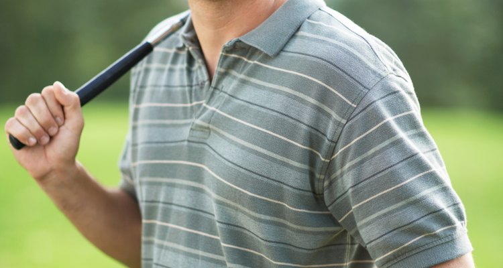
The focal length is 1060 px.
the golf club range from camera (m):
1.86
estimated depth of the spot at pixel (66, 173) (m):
1.92
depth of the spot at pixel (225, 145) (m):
1.73
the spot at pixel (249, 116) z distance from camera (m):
1.70
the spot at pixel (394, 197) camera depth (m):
1.57
